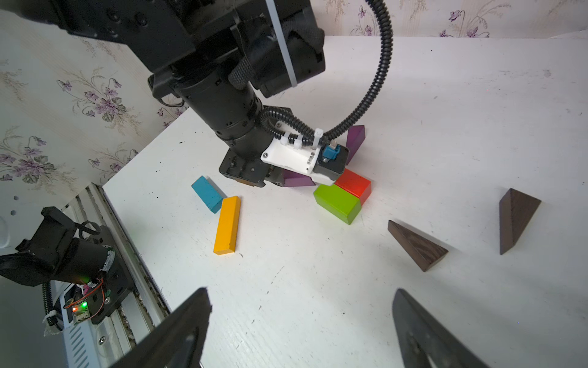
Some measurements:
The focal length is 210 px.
How far should the end effector advance along its axis to be level with the green block at (335, 200), in inches? No need to be exact.
Answer: Around 7 inches
How far should the end effector advance along its axis to be level with the red block at (350, 182), in inches? No need to be exact.
Answer: Around 8 inches
How far apart sideways are the gripper tips and the red block at (350, 182), and in what direction, in inches? No need to be exact.
Answer: Right 3 inches
What direction, left or right, puts the gripper in line with the green block at (335, 200)?
Answer: Right
